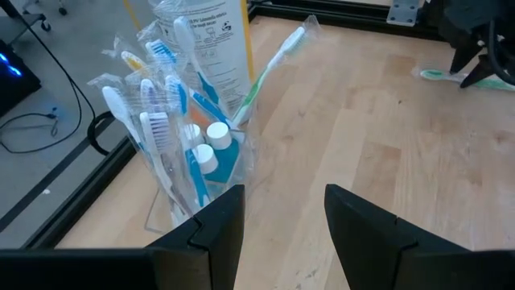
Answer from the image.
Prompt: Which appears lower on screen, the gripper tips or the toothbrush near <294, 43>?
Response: In the shot, the gripper tips appear lower than the toothbrush near <294, 43>.

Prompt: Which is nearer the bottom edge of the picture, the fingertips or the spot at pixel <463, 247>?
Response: The spot at pixel <463, 247> is nearer the bottom of the picture than the fingertips.

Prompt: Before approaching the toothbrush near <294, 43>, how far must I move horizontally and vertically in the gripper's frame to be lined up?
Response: The gripper should go 0.026 m right and 0.065 m up.

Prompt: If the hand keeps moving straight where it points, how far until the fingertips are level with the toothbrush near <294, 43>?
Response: Looks like 0.205 m.

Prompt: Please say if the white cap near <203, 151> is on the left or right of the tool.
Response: That's left.

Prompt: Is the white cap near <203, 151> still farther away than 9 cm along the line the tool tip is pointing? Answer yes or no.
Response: Yes

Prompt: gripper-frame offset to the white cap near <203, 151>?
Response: The TCP reaches the white cap near <203, 151> after a tool-frame translation of 0.065 m left, 0.034 m down and 0.137 m forward.

